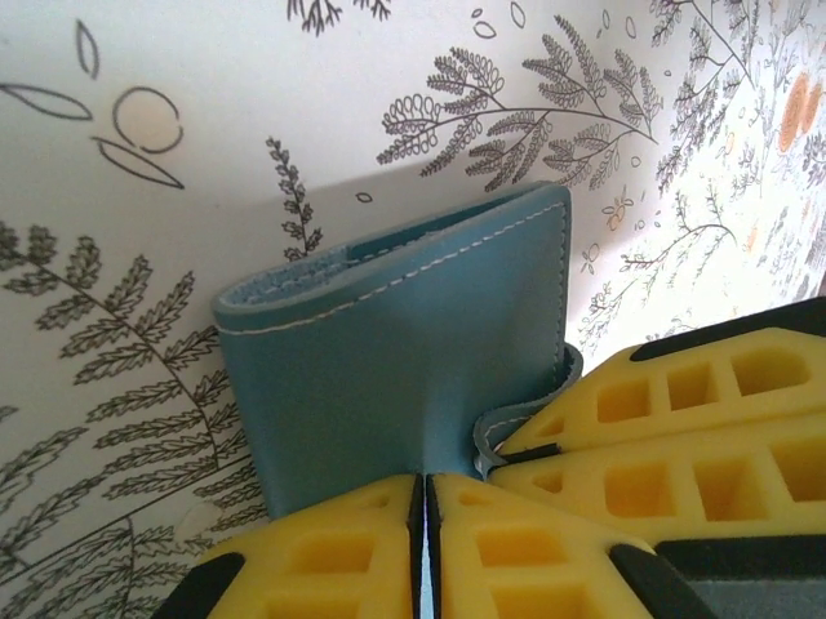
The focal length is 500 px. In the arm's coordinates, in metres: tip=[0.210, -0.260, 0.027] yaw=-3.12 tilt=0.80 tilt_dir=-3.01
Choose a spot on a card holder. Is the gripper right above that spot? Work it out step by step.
Card holder: at (371, 347)
Going straight down, the gripper lands at: (376, 460)
Error right in the picture ≈ -0.010 m
Error up in the picture ≈ 0.033 m
Picture right, in the arm's axes = (cos(yaw), sin(yaw)) = (cos(-3.12), sin(-3.12)) = (-1.000, -0.022)
Picture up, in the arm's axes = (-sin(yaw), cos(yaw)) = (0.022, -1.000)
Move = error right × picture right + error up × picture up = -0.010 × (-1.000, -0.022) + 0.033 × (0.022, -1.000) = (0.011, -0.033) m
Goal = tip + move = (0.210, -0.260) + (0.011, -0.033) = (0.221, -0.293) m
Distance to move = √(0.011² + (-0.033)²) = 0.035 m
Lined up (within 0.02 m)? 0.035 ≥ 0.02, so no
